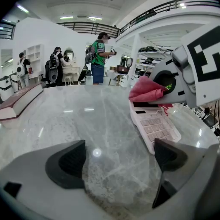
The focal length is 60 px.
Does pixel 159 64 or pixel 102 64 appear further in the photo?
pixel 102 64

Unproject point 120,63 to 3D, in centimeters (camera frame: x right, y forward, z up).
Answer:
(80.5, 489.6, 410.8)

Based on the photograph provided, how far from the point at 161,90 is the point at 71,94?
12.10 inches

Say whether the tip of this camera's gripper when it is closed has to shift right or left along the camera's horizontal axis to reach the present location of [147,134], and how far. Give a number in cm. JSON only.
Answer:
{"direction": "right", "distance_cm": 4.5}

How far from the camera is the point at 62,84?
8.025 feet

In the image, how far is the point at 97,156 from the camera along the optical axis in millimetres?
90

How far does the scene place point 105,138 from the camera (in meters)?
0.118

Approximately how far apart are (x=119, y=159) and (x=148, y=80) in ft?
0.530

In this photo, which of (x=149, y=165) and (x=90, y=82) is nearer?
(x=149, y=165)

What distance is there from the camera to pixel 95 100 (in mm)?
233

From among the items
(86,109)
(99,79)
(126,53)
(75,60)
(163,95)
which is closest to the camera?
(163,95)

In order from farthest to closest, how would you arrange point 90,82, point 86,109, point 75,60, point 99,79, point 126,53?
point 126,53
point 90,82
point 75,60
point 99,79
point 86,109

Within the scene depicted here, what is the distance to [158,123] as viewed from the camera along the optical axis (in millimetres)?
128

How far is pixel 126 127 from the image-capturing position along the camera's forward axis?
0.143 m

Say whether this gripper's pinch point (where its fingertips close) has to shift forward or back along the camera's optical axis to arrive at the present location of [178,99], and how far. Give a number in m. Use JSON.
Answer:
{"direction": "back", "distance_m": 0.038}

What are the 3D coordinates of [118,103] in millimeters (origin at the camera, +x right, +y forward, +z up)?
(30, 233, 24)

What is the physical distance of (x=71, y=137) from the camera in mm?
111

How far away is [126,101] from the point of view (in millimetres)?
251

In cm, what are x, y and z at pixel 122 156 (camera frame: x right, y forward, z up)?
(1.8, 9.1, -7.7)

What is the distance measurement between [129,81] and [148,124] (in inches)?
99.78

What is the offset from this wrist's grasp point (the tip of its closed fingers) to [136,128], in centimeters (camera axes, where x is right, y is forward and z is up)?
(3.7, 3.5, 0.8)

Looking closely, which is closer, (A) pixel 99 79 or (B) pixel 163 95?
(B) pixel 163 95

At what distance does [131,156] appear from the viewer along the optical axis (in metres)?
0.091

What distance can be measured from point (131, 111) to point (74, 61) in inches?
125.47

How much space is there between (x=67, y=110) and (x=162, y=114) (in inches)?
10.68

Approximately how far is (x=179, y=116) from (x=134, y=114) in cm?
26.6

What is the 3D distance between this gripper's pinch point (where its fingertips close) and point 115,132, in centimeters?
2.7
